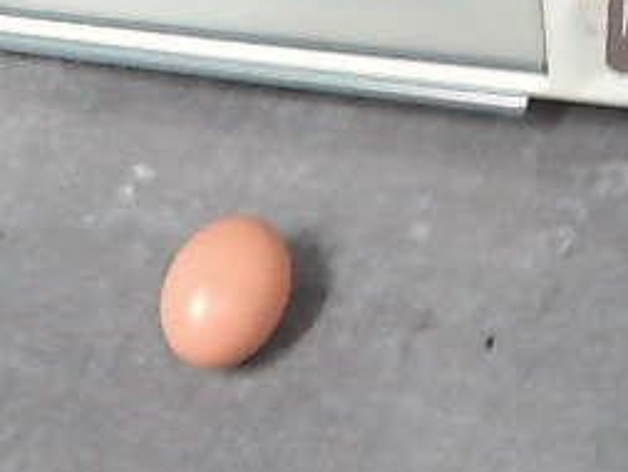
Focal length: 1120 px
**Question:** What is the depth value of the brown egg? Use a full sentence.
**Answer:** From the viewpoint of this photo, the brown egg is 384 mm away.

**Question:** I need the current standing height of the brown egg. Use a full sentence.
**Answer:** The brown egg rises 34 mm from the tabletop.

